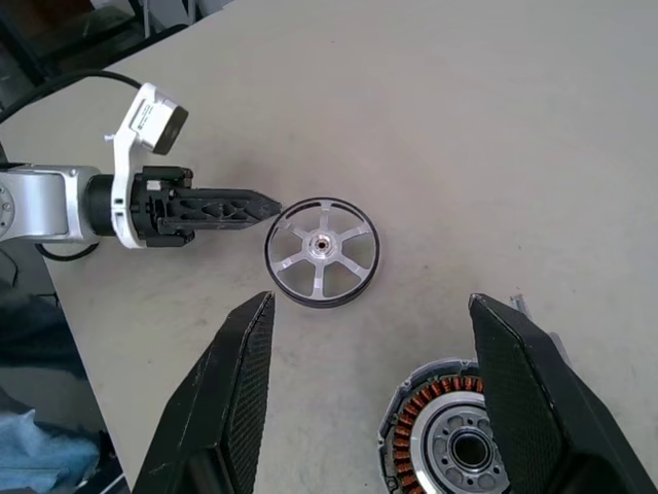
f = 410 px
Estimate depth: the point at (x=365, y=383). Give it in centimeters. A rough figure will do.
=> About 25 cm.
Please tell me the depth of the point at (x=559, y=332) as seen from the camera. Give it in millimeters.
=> That's 242 mm.
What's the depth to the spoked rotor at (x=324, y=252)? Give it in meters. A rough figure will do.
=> Roughly 0.28 m from the viewpoint.
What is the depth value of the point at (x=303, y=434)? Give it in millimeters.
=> 240 mm or so.
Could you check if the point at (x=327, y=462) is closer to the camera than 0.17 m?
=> no
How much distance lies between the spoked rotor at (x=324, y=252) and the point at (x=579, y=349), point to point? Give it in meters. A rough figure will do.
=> I'd say 0.16 m.
